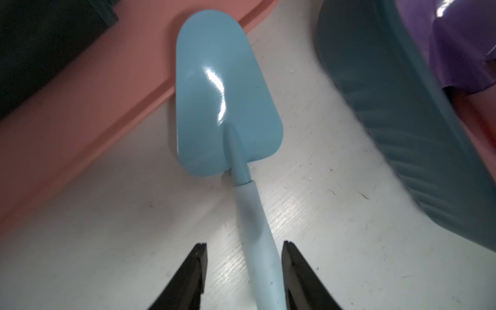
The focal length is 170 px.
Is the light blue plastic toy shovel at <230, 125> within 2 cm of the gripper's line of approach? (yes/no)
No
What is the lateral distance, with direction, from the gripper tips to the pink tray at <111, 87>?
Compared with the fingertips, the pink tray at <111, 87> sits off to the side by 8.4 cm left.
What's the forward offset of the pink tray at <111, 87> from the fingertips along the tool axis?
The along-axis distance from the fingertips to the pink tray at <111, 87> works out to 5.2 cm.
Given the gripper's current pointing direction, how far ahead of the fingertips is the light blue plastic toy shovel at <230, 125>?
Projected onto the approach axis, the distance from the fingertips to the light blue plastic toy shovel at <230, 125> comes to 4.8 cm.
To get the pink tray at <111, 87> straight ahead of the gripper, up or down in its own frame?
For pointing at the pink tray at <111, 87>, the required vertical shift in the gripper's frame is up.
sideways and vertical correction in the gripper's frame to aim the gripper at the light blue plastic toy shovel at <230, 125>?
In the end effector's frame, pointing the fingers straight at the light blue plastic toy shovel at <230, 125> calls for a shift of 1.0 cm left and 5.0 cm up.
